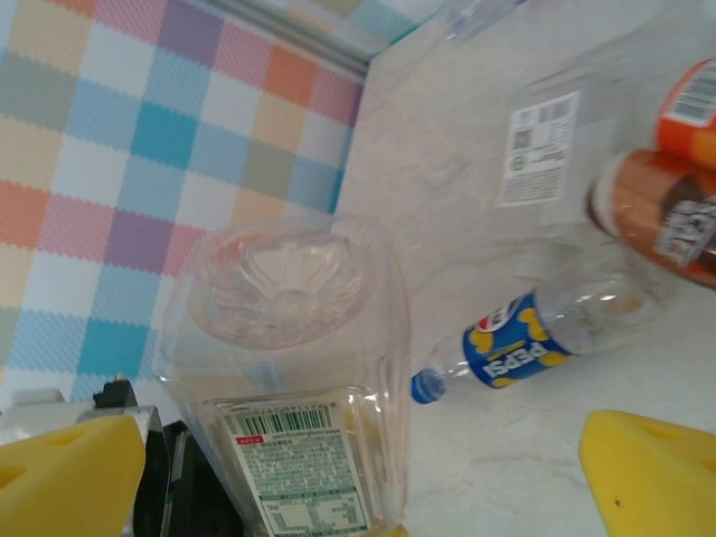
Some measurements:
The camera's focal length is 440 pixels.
After the wrist spins the camera 180 degrees about its viewing axis, where does the blue-labelled bottle at (602, 299) appear, left or right? Left
Sweeping your eyes across from the right edge, would the blue-labelled bottle at (602, 299) be seen after or before the midpoint? Before
